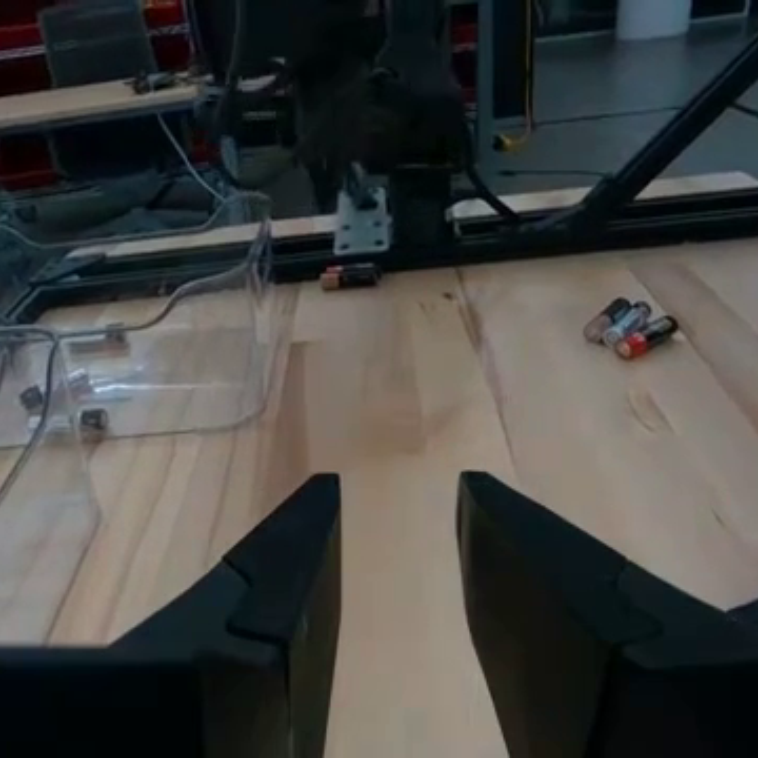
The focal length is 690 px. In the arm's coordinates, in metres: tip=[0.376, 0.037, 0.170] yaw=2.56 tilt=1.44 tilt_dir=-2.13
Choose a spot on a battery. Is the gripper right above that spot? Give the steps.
Battery: pixel (636, 344)
Where the gripper would land: below the picture
Gap right in the picture ~ 0.171 m
Gap up in the picture ~ 0.316 m
Picture right, in the arm's axes = (cos(yaw), sin(yaw)) = (cos(2.56), sin(2.56)) = (-0.836, 0.549)
Picture up, in the arm's axes = (-sin(yaw), cos(yaw)) = (-0.549, -0.836)
Move = gap right * picture right + gap up * picture up = 0.171 * (-0.836, 0.549) + 0.316 * (-0.549, -0.836) = (-0.316, -0.170) m
Target = tip + move = (0.376, 0.037) + (-0.316, -0.170) = (0.060, -0.133) m
Distance to move = sqrt((-0.316)**2 + (-0.170)**2) = 0.359 m
Lined up (within 0.02 m)? 0.359 >= 0.02, so no
